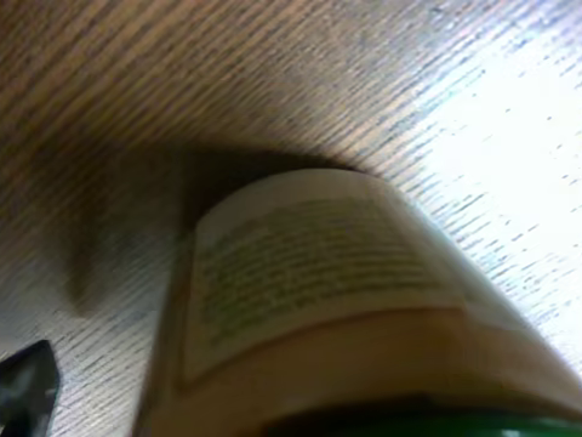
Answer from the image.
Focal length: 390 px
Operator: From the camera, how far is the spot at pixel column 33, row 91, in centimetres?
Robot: The spot at pixel column 33, row 91 sits about 7.4 centimetres away.
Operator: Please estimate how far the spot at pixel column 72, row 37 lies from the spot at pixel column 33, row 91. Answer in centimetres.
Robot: My estimate is 1.4 centimetres.
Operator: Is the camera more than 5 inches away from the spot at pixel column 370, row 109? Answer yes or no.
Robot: no
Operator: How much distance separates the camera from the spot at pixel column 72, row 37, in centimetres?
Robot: The spot at pixel column 72, row 37 sits about 7.0 centimetres away.
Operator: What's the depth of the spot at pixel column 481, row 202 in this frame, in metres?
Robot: The depth is 0.098 metres.
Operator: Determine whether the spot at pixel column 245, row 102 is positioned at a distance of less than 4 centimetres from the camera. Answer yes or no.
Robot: no
